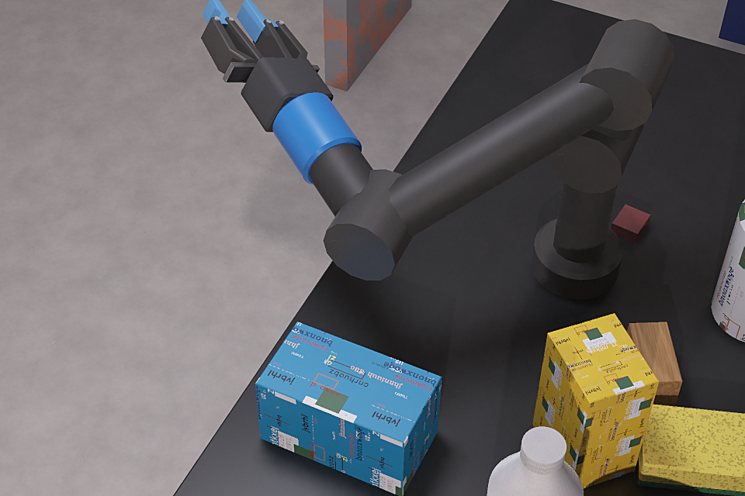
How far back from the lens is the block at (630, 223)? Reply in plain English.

I'd estimate 125.7 centimetres.

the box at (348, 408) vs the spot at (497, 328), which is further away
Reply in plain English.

The spot at (497, 328) lies farther out.

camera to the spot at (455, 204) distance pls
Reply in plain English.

Maybe 104.4 centimetres.

